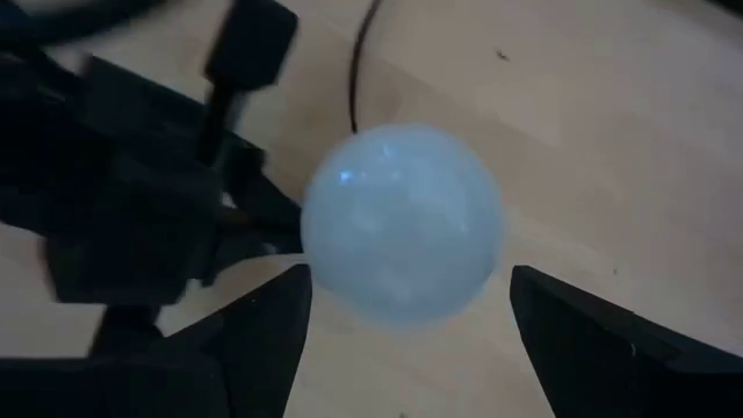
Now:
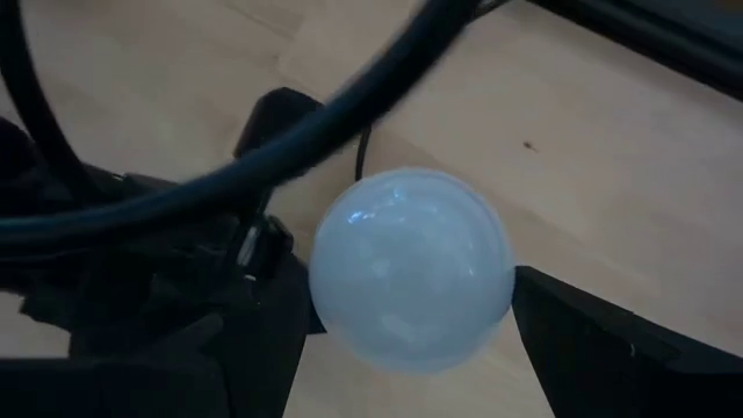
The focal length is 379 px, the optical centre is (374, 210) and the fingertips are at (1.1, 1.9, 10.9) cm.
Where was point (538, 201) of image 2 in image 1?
[509, 112]
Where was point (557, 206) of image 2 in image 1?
[528, 116]
